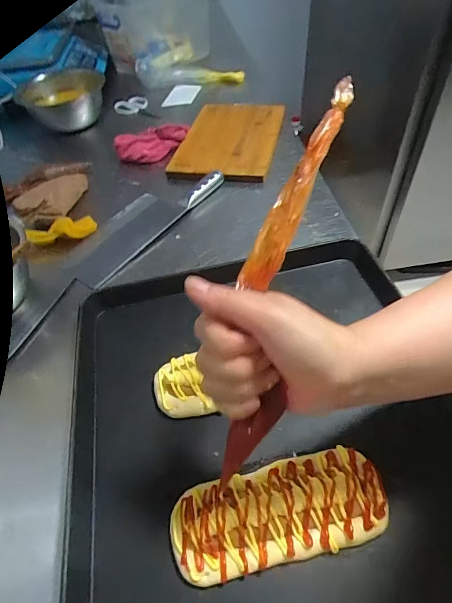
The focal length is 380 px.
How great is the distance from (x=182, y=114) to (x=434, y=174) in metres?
0.806

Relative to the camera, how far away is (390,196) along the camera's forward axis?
124.6cm

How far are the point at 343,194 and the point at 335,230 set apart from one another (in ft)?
2.780

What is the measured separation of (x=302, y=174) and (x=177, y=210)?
0.407m

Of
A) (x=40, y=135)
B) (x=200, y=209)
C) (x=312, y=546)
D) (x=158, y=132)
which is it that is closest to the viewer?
(x=312, y=546)

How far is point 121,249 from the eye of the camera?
2.002ft

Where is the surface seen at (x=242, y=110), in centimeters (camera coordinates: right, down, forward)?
(3.6, -41.8, 83.0)

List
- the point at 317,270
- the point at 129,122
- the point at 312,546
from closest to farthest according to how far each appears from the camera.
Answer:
the point at 312,546, the point at 317,270, the point at 129,122

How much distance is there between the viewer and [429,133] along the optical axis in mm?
1058

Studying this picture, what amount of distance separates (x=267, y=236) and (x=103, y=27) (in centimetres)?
109.0

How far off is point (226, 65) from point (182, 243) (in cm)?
106.1

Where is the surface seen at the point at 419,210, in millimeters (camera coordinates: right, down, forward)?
(675, -315, 1317)

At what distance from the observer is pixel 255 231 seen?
2.026 ft

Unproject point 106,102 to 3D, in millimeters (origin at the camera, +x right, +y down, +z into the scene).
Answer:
(-315, -523, 995)

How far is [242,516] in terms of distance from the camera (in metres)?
0.325

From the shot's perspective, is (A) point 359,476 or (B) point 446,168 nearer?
(A) point 359,476

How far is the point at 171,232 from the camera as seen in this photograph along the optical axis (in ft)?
2.018

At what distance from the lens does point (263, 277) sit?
0.253 m

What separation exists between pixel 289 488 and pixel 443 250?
4.776 ft

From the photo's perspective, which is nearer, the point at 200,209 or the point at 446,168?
the point at 200,209

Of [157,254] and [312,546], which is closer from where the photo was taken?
[312,546]

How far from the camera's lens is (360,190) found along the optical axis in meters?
1.349

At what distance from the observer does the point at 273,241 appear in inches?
10.19
